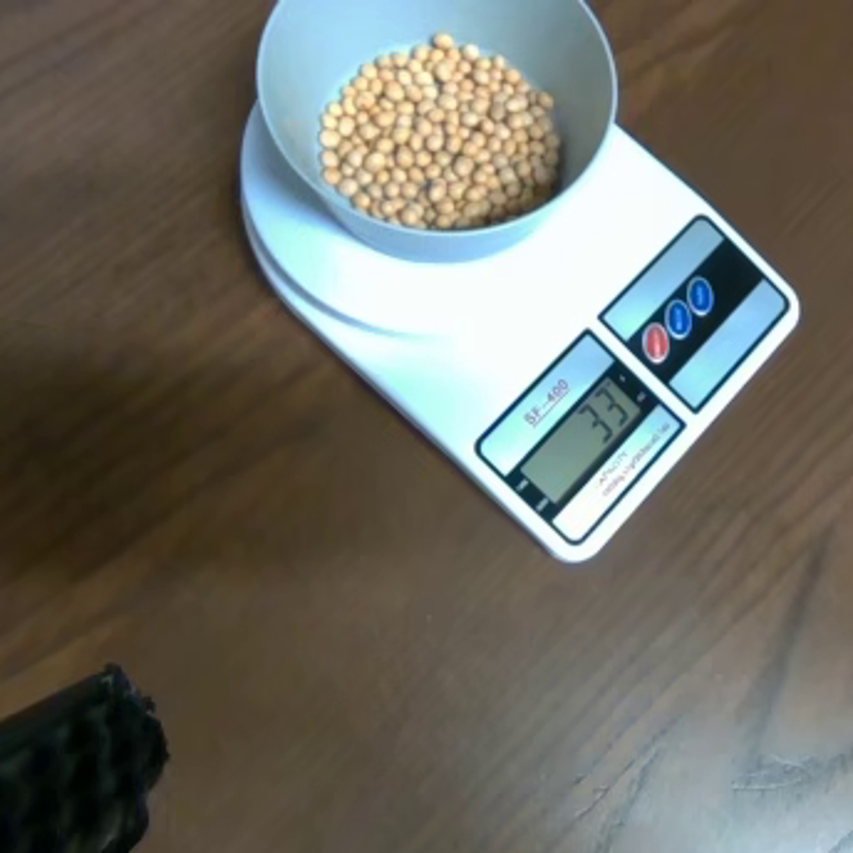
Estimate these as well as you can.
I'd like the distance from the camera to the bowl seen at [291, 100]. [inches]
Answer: 10.9
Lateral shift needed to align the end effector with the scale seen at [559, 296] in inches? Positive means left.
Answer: -0.3
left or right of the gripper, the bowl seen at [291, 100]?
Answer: left
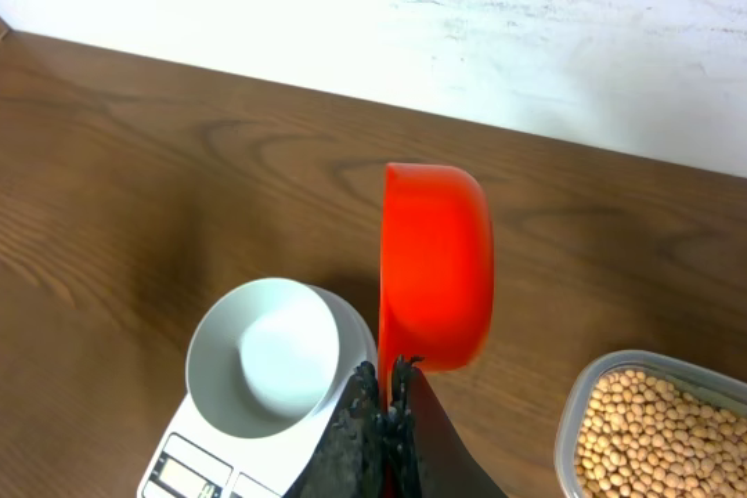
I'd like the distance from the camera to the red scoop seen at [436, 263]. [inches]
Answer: 4.1
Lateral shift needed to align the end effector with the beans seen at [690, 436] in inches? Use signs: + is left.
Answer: -7.9
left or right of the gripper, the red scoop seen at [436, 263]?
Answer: right
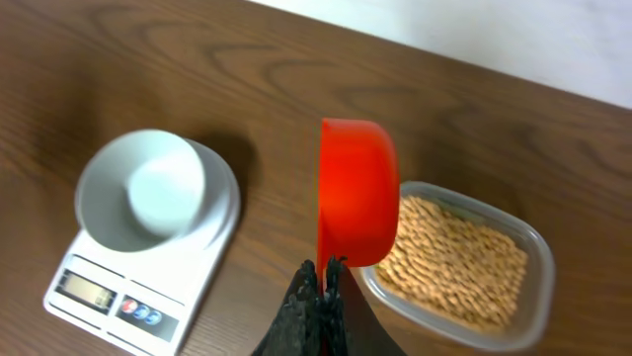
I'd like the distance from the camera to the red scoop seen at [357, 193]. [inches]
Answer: 4.1
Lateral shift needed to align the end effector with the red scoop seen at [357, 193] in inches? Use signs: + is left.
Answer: -0.6
